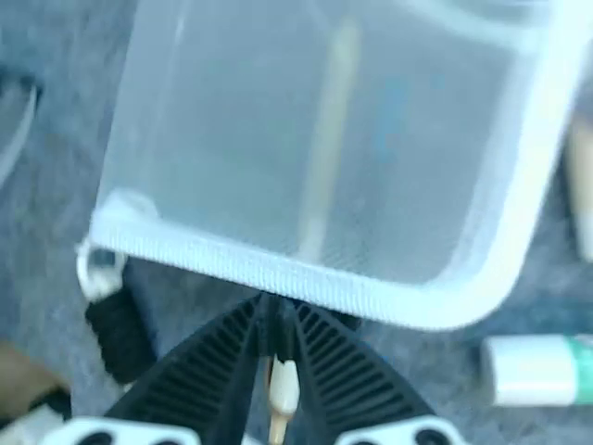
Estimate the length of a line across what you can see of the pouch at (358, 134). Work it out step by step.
True span ≈ 15.3 cm
Edges: (121, 83), (550, 176)
Span in pixels = √((550 - 121)² + (176 - 83)²) = 439 px
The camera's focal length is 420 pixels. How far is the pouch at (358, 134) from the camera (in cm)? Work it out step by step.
Distance from the camera = focal length × true span / span in pixels = 420 × 15.3 / 439 = 14.6 cm
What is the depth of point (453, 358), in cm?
14.0
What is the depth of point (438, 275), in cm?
14.0
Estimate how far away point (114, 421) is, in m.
0.076
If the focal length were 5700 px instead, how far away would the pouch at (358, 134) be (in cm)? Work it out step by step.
Distance from the camera = focal length × true span / span in pixels = 5700 × 15.3 / 439 = 198.7 cm
